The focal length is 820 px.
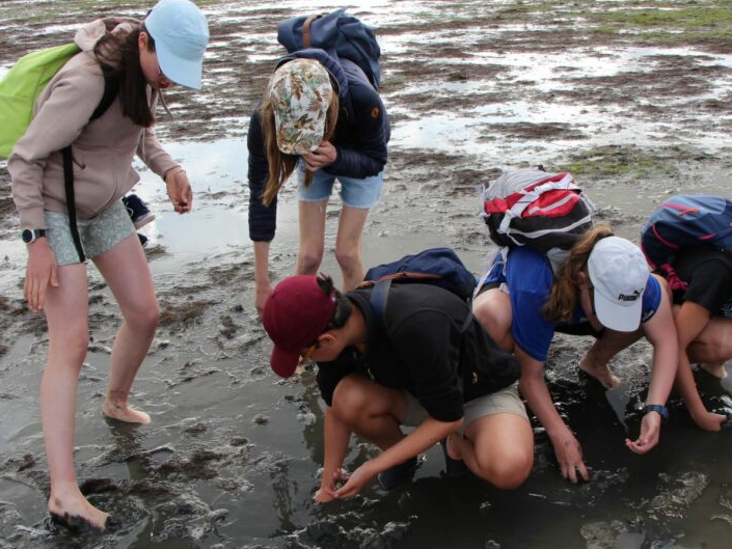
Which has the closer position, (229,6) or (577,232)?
(577,232)

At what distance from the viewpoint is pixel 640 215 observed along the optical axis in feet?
18.9

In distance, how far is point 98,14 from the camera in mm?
18649

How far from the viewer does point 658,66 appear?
34.4 feet

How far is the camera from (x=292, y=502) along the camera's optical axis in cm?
322

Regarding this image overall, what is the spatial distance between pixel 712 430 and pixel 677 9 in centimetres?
1364

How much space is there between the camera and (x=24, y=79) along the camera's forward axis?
2916mm

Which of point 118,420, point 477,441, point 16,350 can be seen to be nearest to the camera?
point 477,441

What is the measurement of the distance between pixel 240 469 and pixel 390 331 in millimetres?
1183

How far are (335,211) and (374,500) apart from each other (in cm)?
350

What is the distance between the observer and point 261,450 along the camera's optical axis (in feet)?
11.7

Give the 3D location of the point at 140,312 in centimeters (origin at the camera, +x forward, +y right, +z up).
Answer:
(354, -97, -17)

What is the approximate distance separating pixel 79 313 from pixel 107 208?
45 centimetres

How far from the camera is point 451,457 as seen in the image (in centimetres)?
328

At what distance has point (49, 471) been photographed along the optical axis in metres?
3.36

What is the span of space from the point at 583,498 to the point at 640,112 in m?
6.14

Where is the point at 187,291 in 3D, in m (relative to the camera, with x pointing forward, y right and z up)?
(5.14, -1.12, -0.10)

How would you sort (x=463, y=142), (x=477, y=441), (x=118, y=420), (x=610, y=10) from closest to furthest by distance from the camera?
(x=477, y=441), (x=118, y=420), (x=463, y=142), (x=610, y=10)

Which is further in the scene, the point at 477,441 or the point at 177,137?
the point at 177,137

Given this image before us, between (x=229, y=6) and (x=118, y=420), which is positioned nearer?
(x=118, y=420)

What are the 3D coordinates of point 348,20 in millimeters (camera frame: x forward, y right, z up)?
(3792, -82, 1182)

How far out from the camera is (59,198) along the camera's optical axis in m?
3.04

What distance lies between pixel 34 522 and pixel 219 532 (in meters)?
0.74
